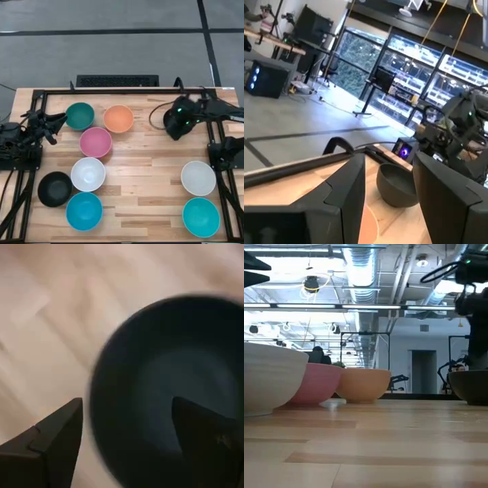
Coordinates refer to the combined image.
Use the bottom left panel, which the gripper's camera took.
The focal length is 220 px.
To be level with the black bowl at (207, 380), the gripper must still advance 98 millimeters.
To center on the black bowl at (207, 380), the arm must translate right.
